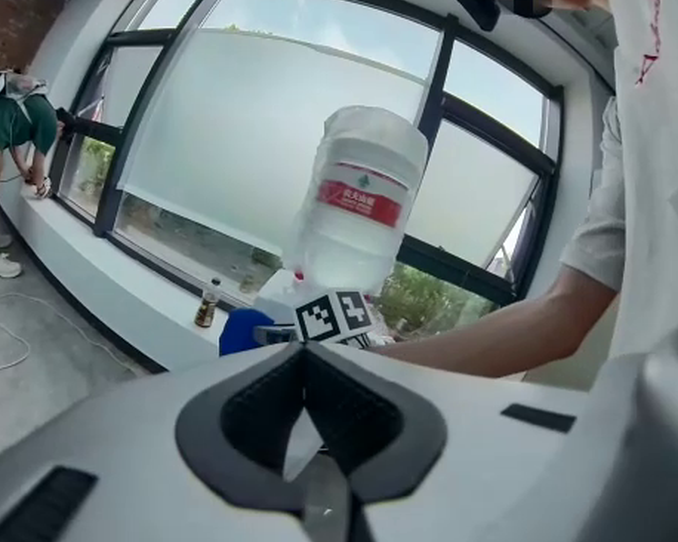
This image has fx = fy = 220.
Prompt: depth check: point (298, 95) vs the bottle @ (357, 212), which is farther
Response: point (298, 95)

Prompt: What depth would a depth sensor at the camera report for point (147, 122)?
Response: 37.1 inches

Prompt: Tell me the distance from the viewpoint to point (236, 36).
Response: 34.0 inches

Prompt: depth from camera for point (490, 182)
Response: 46.3 inches

Prompt: Point (501, 211) — depth?
Response: 48.4 inches

Prompt: Who's farther from the camera here, point (354, 225) or point (437, 200)?
Response: point (437, 200)

Prompt: Roughly how far is the bottle @ (357, 212) from point (354, 225) in the actual scene?
Response: 1.1 inches

Prompt: What's the distance between point (236, 36) and point (501, 211)?
Response: 80.4 inches

